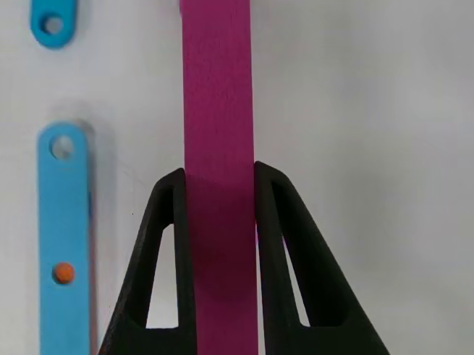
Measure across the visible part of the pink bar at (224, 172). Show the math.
Real size ≈ 2.0 cm
Opposite edges: (184, 174), (253, 172)
Apparent size = √((253 − 184)² + (174 − 172)²) = 69 px
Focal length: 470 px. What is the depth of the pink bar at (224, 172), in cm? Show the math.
Depth = focal length × real size ÷ apparent size = 470 × 2.0 ÷ 69 = 13.6 cm
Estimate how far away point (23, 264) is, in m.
0.20
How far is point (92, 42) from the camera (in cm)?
19.9
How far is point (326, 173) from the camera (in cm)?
19.2
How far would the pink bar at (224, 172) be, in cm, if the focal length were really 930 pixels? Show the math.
Depth = focal length × real size ÷ apparent size = 930 × 2.0 ÷ 69 = 27.0 cm
